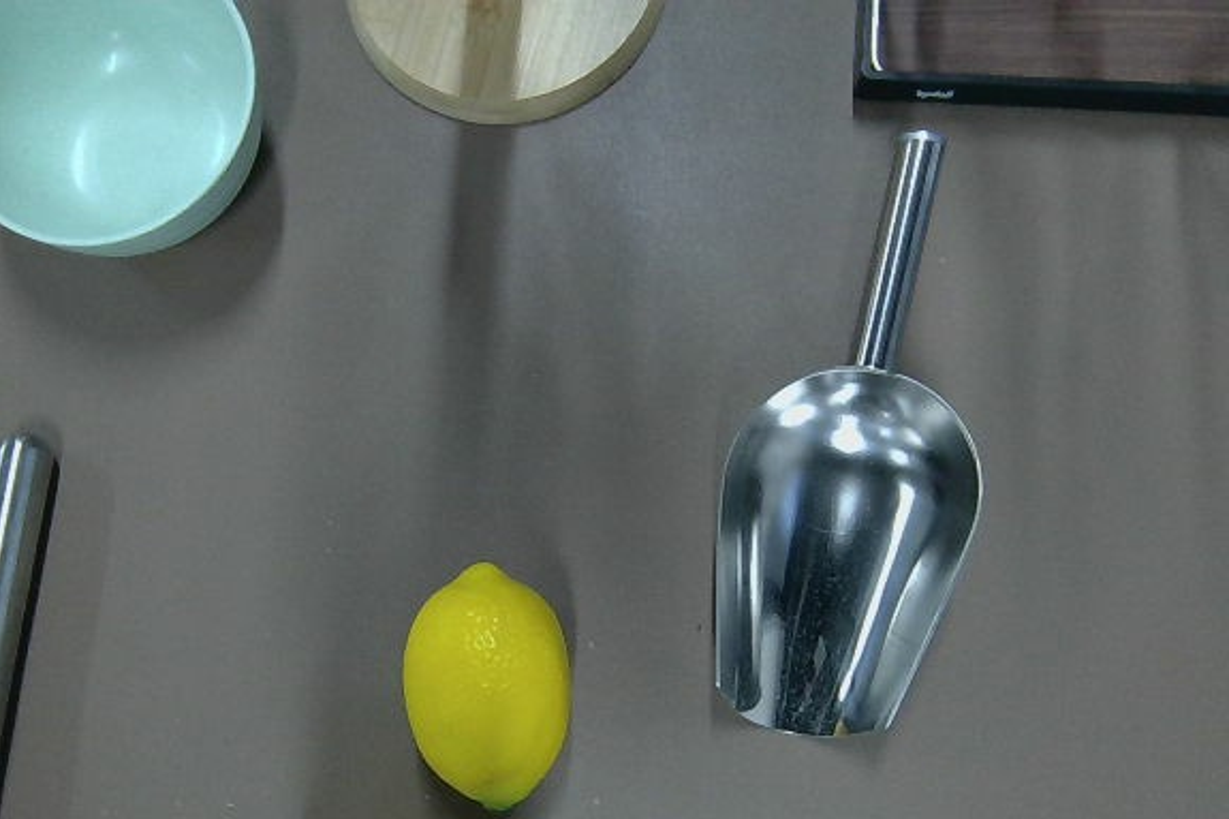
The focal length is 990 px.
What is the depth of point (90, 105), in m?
0.45
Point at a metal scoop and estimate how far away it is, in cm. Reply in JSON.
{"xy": [851, 492], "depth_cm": 38.5}
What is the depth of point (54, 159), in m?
0.45
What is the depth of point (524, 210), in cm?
44.5
